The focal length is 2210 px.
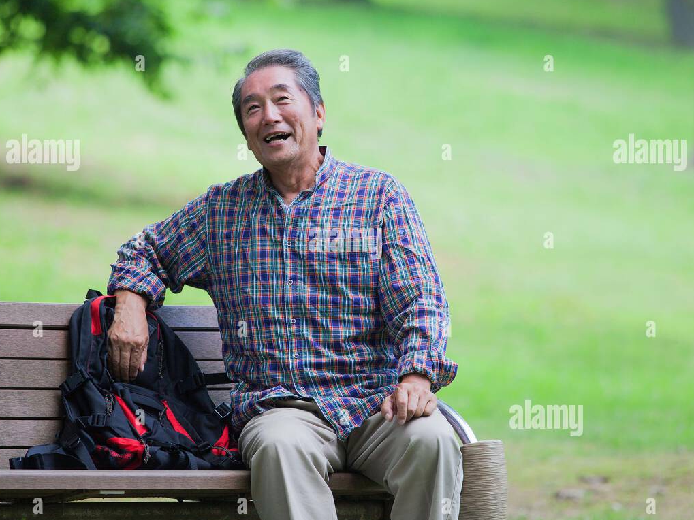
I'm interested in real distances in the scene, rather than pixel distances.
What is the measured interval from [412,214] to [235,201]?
559 mm

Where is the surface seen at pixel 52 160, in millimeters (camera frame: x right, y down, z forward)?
(-3039, -1031, 22832)

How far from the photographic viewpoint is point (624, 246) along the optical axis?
79.0ft

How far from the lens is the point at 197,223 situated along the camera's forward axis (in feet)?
22.2

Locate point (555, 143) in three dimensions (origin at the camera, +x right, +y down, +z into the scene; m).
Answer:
(2.57, -1.43, 27.26)

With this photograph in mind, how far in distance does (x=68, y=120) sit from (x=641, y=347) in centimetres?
705

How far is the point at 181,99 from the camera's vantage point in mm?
25713

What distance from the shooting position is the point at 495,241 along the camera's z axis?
23.1 metres

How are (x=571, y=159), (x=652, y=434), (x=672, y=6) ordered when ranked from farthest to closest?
(x=672, y=6) > (x=571, y=159) > (x=652, y=434)

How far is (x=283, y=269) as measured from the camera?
21.1 feet

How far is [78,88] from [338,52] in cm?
480

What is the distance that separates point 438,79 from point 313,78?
2213 cm

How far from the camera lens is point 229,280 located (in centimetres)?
658

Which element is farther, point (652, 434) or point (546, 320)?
point (546, 320)

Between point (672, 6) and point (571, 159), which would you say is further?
point (672, 6)

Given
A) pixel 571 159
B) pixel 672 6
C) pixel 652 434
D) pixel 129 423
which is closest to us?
pixel 129 423

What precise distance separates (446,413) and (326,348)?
401 mm

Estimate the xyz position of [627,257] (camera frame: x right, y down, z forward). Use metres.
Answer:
(3.01, -0.03, 23.67)

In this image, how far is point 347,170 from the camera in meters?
6.70

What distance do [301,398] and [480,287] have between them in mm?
15394

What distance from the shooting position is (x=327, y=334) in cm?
634

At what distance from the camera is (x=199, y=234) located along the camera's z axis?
6.75 meters

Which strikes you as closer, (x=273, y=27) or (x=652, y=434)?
(x=652, y=434)
